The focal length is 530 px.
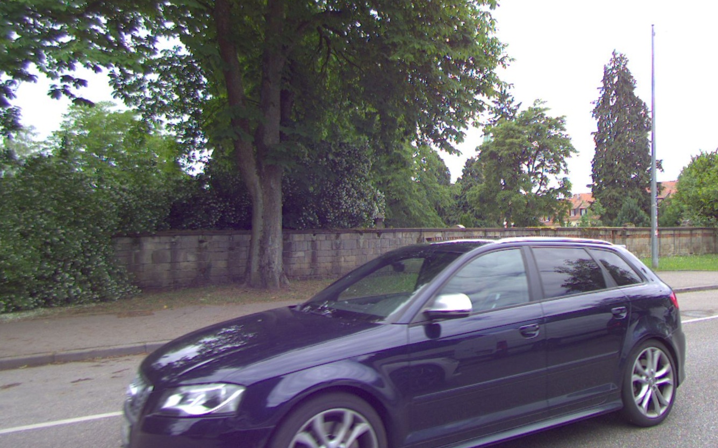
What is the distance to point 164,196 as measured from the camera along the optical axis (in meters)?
14.7

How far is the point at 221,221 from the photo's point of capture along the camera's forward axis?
1486 cm

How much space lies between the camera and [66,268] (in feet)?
35.5

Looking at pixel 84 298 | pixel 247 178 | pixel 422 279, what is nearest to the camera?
pixel 422 279

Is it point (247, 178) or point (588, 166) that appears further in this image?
point (588, 166)

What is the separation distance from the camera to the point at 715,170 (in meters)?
28.5

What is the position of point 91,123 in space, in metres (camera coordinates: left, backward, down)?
(25.49, -53.80, -9.34)

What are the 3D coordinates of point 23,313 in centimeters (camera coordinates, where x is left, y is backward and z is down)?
(554, -953, 142)

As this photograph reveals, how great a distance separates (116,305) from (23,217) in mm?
2379

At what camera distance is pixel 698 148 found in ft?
101

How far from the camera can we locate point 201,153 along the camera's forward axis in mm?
14769

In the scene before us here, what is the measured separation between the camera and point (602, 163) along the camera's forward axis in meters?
52.6

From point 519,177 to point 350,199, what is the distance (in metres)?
39.5

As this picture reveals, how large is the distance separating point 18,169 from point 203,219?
4.28 meters

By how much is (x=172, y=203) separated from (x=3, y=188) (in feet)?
15.6

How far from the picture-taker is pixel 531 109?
5274 cm

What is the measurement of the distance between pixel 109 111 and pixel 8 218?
49759 millimetres

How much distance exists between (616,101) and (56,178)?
53.0m

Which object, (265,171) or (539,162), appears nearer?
(265,171)

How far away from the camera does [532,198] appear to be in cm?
5387

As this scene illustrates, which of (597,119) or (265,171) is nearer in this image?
(265,171)

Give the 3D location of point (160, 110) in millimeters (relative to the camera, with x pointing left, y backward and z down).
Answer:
(6116, -17182, -3410)

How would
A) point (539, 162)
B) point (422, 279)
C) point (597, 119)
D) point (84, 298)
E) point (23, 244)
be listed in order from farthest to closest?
point (539, 162) → point (597, 119) → point (84, 298) → point (23, 244) → point (422, 279)
